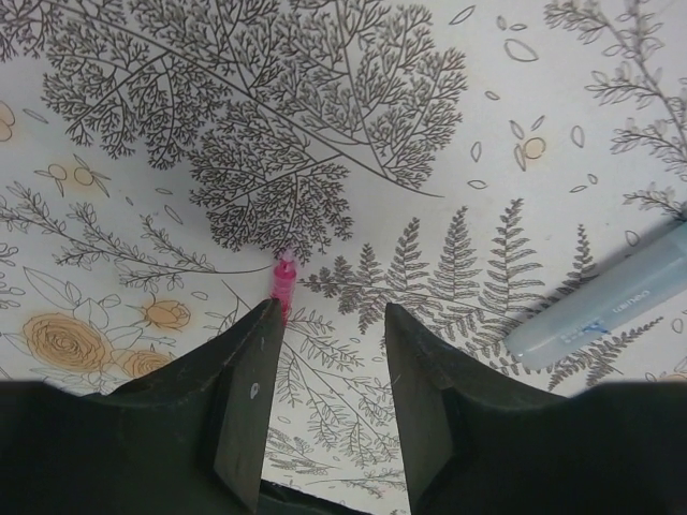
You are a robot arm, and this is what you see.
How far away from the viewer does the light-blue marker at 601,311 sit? About 164 mm from the camera.
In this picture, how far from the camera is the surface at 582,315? Close to 167 mm.
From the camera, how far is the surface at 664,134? That's 138 mm.
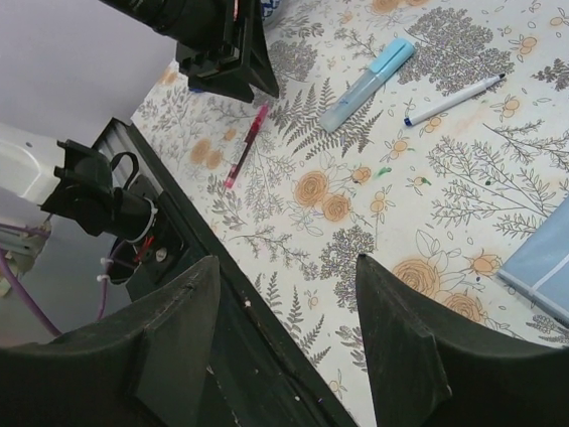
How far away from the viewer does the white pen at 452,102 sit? About 341 mm from the camera.
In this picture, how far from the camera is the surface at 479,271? Close to 282 mm.
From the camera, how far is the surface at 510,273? That's 259 mm.
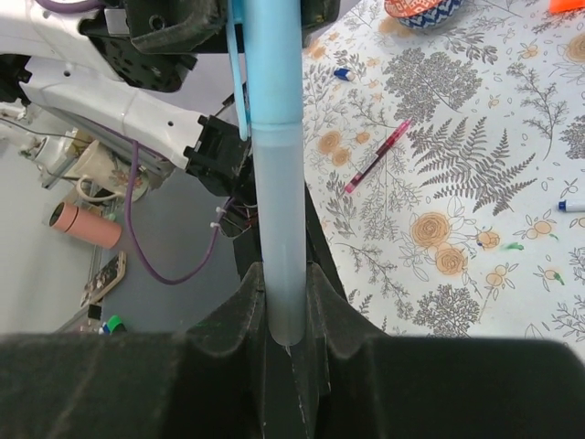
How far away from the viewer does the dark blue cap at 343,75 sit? About 556 mm from the camera.
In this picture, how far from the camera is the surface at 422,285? Close to 354 mm.
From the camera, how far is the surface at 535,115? That's 355 mm.
